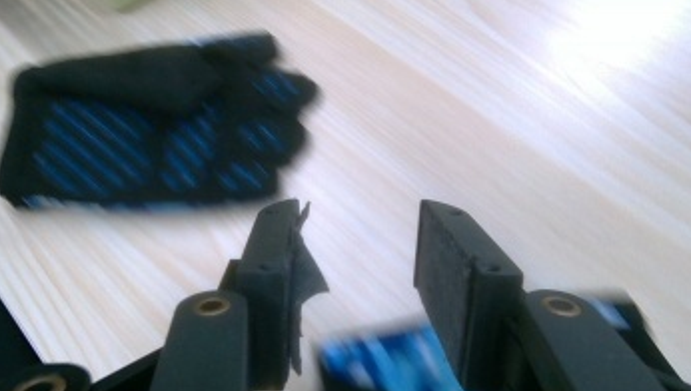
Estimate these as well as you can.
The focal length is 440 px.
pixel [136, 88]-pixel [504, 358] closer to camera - pixel [504, 358]
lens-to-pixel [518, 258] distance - 16 cm
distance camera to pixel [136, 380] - 6 cm
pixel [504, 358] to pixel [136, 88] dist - 16 cm
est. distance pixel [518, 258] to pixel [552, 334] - 10 cm
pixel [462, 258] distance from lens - 8 cm
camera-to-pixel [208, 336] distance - 6 cm
